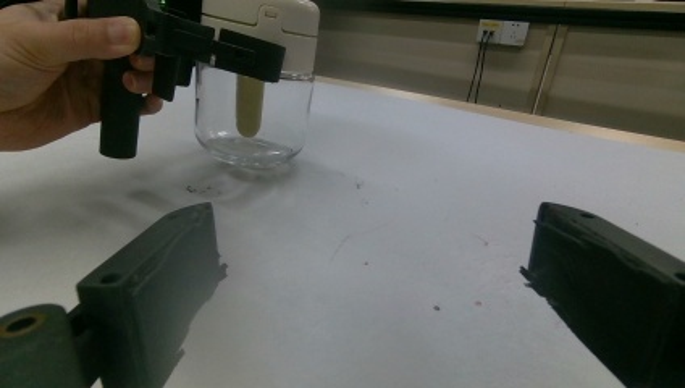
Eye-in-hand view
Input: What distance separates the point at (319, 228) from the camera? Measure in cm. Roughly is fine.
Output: That's 23 centimetres.
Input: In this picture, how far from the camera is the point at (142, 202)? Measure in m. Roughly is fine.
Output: Depth: 0.26 metres.
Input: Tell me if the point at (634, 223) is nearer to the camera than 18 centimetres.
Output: no
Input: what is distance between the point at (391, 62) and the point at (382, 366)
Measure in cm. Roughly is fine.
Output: Roughly 156 centimetres.
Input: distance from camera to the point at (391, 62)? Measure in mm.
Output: The depth is 1556 millimetres.
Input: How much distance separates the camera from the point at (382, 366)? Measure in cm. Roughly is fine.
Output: It's about 15 centimetres away.
